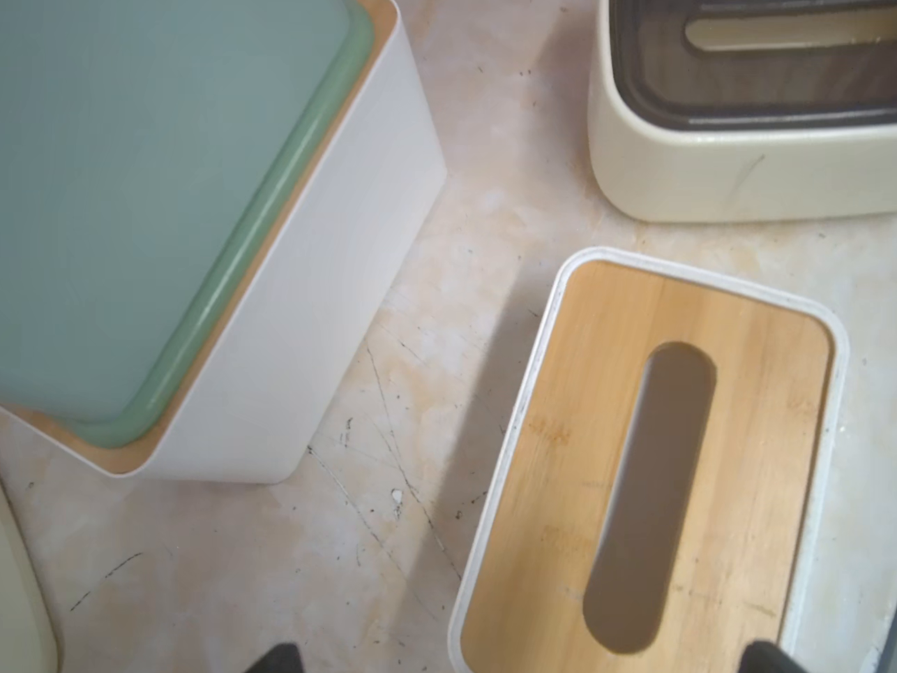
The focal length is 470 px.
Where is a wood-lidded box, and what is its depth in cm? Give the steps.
Position in the image: (648, 510)
Edge pixels: (497, 464), (812, 560)
Apparent size = √((812 − 497)² + (560 − 464)²) = 329 px
Real size ≈ 12.6 cm
Distance = focal length × real size ÷ apparent size = 470 × 12.6 ÷ 329 = 18.0 cm
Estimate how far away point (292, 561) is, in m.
0.254
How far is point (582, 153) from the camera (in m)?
0.287
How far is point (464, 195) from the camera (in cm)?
28.8
